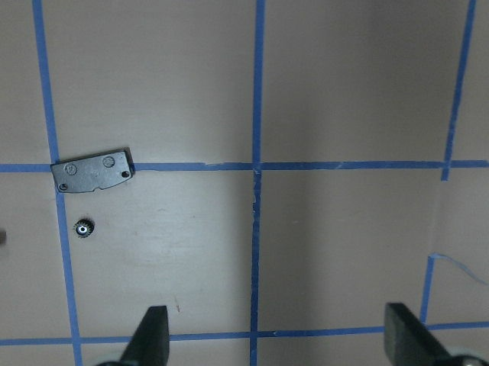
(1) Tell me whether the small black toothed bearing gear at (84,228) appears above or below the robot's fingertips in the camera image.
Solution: above
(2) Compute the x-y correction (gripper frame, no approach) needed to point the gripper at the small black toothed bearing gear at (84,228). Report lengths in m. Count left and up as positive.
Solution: +0.213, -0.027
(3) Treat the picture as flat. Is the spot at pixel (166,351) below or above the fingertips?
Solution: below
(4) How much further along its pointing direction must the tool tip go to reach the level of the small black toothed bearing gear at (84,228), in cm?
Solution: 27.0
